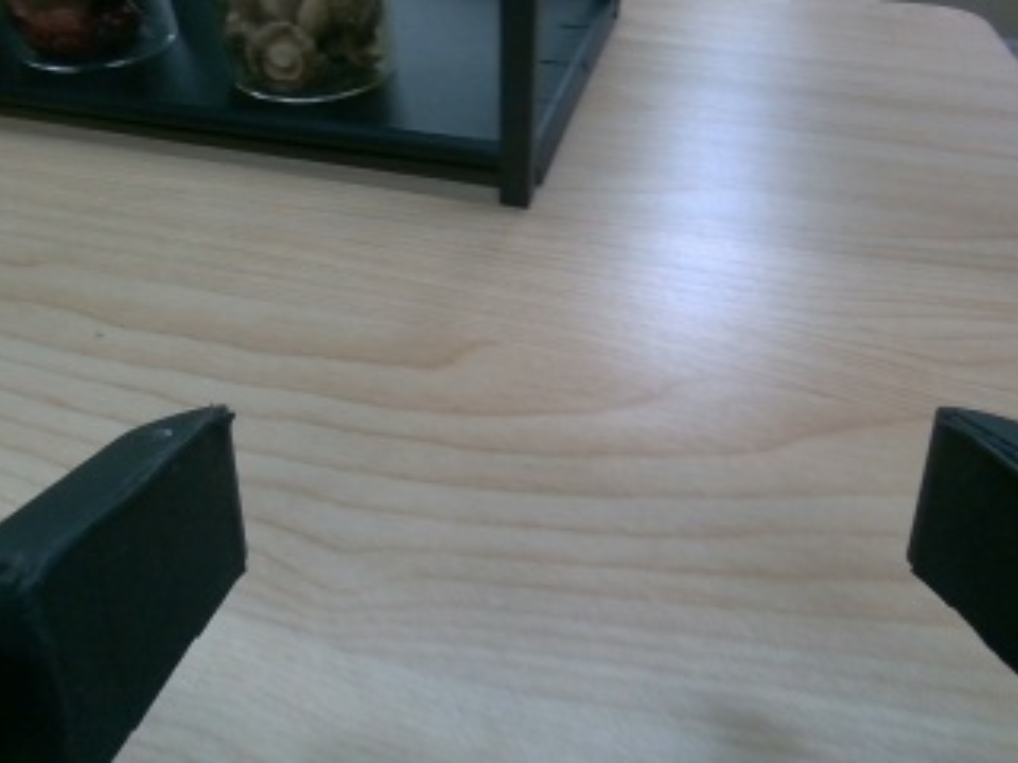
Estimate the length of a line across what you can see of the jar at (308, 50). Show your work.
Real span ≈ 5.9 cm
Edge pixels: (227, 50), (389, 50)
Span in pixels = 389 - 227 = 162 px
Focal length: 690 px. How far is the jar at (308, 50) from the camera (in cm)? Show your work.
Depth = focal length × real span / span in pixels = 690 × 5.9 / 162 = 25.1 cm
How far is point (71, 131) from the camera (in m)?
0.255
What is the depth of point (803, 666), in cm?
12.2
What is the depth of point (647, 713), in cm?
11.6
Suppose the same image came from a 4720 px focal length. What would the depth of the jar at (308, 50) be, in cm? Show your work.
Depth = focal length × real span / span in pixels = 4720 × 5.9 / 162 = 171.9 cm
